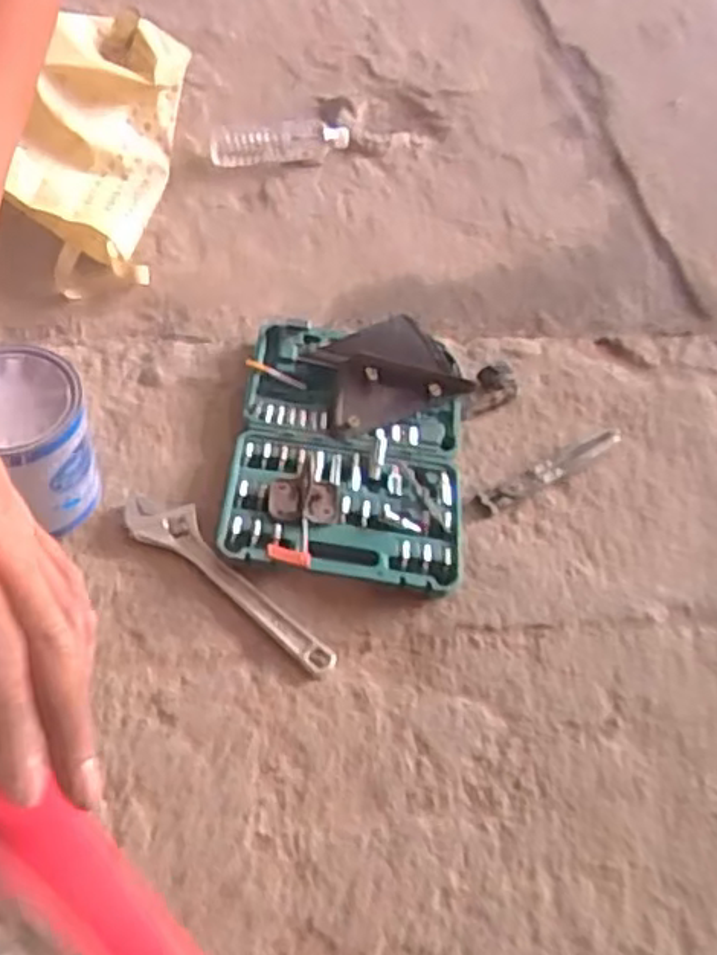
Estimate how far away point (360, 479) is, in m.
1.07
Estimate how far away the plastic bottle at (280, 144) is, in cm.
146.9
